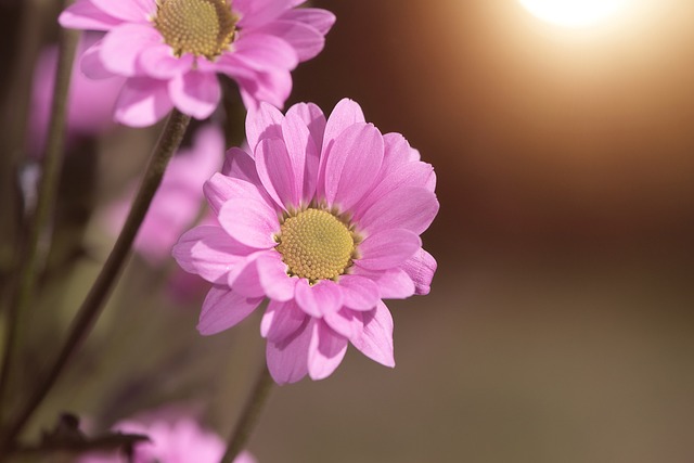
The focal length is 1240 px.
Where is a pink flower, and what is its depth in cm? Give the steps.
Position in the image: (315, 236)
Endpoints: (275, 380), (354, 102)
Size in pixels = √((354 - 275)² + (380 - 102)²) = 289 px
True size ≈ 5.2 cm
Depth = focal length · true size / size in pixels = 1240 · 5.2 / 289 = 22.3 cm
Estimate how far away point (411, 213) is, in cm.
22.1
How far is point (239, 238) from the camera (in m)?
0.214
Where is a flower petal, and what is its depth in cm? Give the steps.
Position in the image: (311, 143)
Endpoints: (308, 103), (312, 197)
Size in pixels = √((312 - 308)² + (197 - 103)²) = 94 px
True size ≈ 1.8 cm
Depth = focal length · true size / size in pixels = 1240 · 1.8 / 94 = 23.7 cm
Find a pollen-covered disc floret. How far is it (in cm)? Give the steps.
Position in the image: (316, 245)
Endpoints: (281, 229), (350, 260)
Size in pixels = √((350 - 281)² + (260 - 229)²) = 76 px
True size ≈ 1.4 cm
Depth = focal length · true size / size in pixels = 1240 · 1.4 / 76 = 22.8 cm
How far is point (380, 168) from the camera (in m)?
0.225
